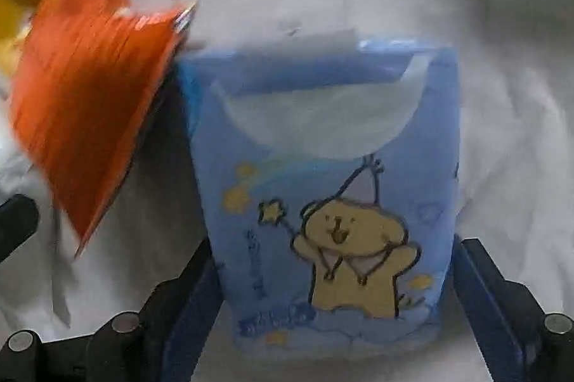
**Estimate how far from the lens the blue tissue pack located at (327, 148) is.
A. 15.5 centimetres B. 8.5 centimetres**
B

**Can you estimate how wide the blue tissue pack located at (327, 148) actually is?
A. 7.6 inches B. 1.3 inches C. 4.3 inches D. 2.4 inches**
D

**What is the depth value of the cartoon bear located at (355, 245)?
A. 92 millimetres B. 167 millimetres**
A

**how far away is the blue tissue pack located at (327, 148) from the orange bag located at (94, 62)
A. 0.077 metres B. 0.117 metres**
A

